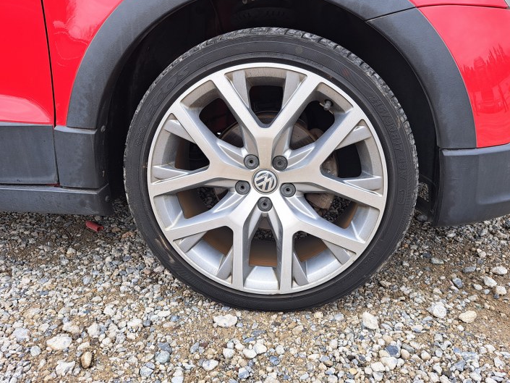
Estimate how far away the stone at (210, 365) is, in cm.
70.7
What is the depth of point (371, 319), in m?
0.819
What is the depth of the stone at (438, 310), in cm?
85.6
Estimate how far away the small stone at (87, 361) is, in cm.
71.9
